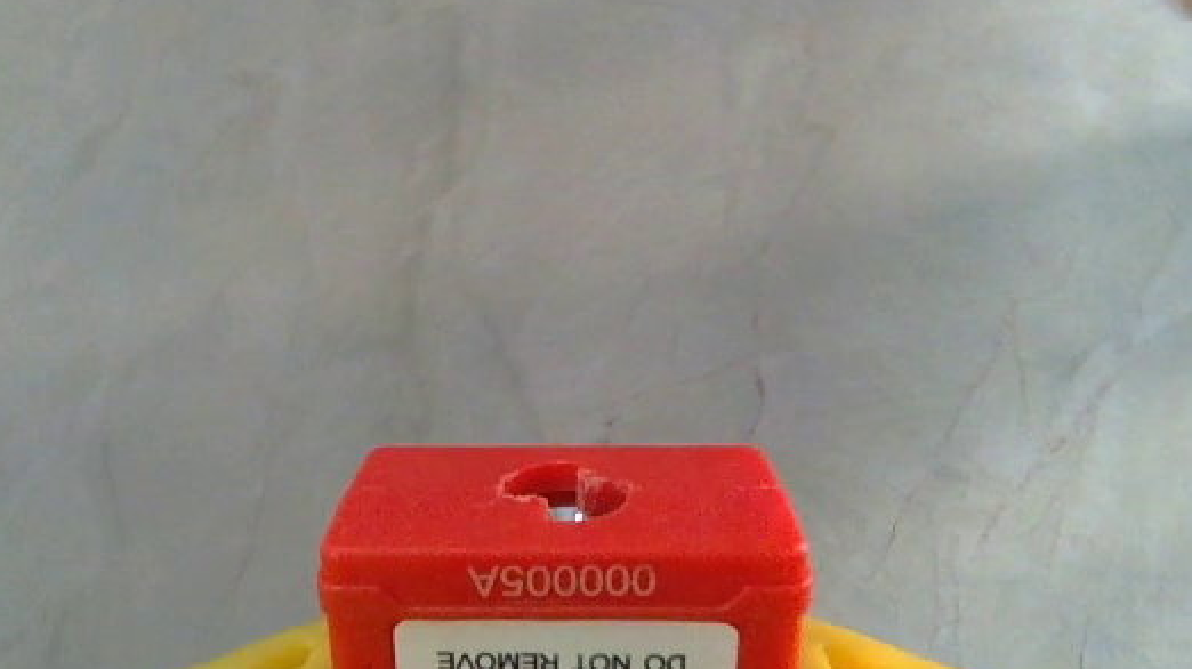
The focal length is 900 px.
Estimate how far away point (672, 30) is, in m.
0.36
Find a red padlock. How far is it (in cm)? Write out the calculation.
Pixel: (567, 624)
Edge pixels: (334, 664), (795, 664)
Apparent size = 795 − 334 = 461 px
Physical size ≈ 3.6 cm
Distance = focal length × physical size ÷ apparent size = 900 × 3.6 ÷ 461 = 7.0 cm
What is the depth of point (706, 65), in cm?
34.8
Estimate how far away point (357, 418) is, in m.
0.30
